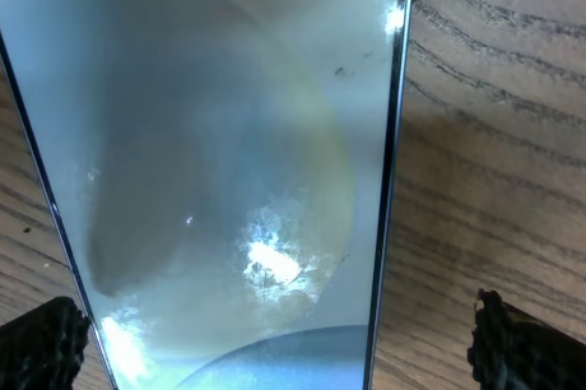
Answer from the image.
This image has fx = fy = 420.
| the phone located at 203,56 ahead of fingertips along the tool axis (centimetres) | 1 |
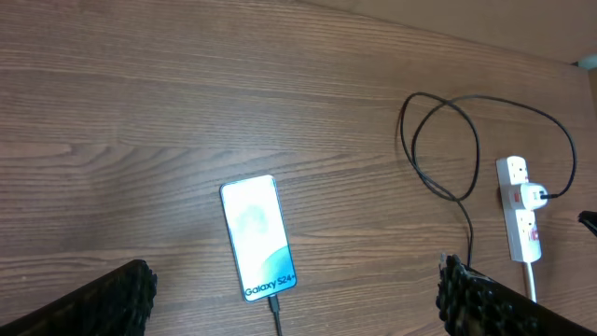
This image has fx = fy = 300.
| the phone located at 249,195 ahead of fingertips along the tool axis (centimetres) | 28 |
